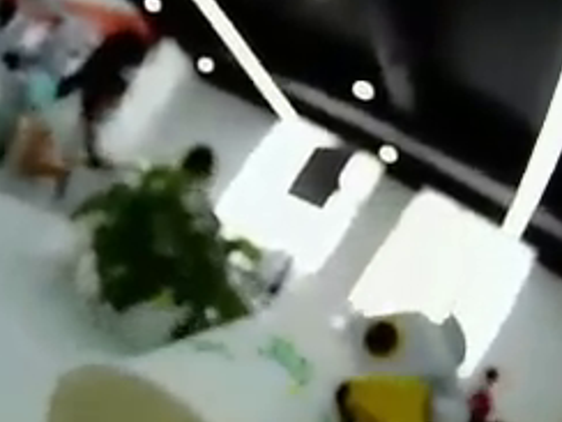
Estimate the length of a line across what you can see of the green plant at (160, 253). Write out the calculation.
Actual size ≈ 23.3 cm
Opposite edges: (98, 274), (223, 233)
Apparent size = √((223 − 98)² + (274 − 233)²) = 132 px
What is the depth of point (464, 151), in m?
4.608
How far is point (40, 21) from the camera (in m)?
4.468
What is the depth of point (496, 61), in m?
3.130
